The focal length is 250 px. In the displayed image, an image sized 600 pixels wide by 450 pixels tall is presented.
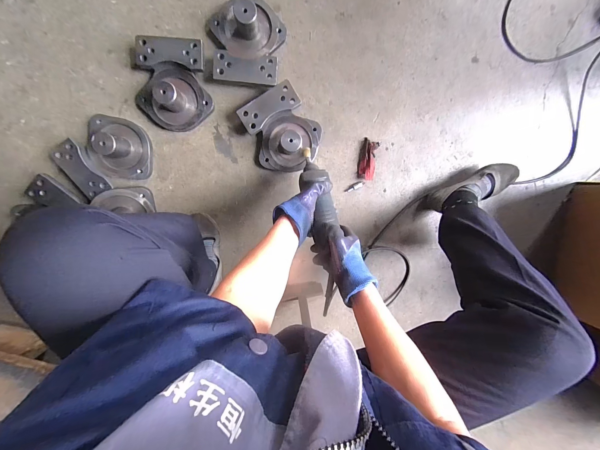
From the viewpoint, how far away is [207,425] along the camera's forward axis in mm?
134

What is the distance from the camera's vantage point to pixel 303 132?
2.085 ft

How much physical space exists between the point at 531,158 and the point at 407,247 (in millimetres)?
408

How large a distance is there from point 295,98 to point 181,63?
263 millimetres

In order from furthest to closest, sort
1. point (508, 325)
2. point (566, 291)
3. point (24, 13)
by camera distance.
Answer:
point (566, 291) > point (24, 13) > point (508, 325)

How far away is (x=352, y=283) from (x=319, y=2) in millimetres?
664

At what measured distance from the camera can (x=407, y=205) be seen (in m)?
0.696

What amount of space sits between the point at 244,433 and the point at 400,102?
0.734m

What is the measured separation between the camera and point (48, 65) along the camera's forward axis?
22.98 inches

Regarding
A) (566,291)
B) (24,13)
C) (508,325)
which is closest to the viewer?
(508,325)

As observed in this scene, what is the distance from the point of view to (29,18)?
567 mm

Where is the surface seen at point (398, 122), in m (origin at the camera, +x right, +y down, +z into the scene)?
(0.255, -0.267, 0.665)

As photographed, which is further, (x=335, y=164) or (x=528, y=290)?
(x=335, y=164)

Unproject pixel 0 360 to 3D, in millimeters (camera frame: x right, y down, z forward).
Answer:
(-633, 286, 539)

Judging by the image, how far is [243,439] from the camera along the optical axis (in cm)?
14.8

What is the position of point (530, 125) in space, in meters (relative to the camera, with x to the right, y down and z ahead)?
(0.616, -0.267, 0.683)

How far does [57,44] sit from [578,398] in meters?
1.802

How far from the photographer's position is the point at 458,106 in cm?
66.8

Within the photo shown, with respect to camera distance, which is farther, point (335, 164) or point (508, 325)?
point (335, 164)

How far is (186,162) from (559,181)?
3.359 ft

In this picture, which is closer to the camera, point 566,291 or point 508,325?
point 508,325

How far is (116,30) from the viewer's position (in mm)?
588

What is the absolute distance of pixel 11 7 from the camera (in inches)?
22.15
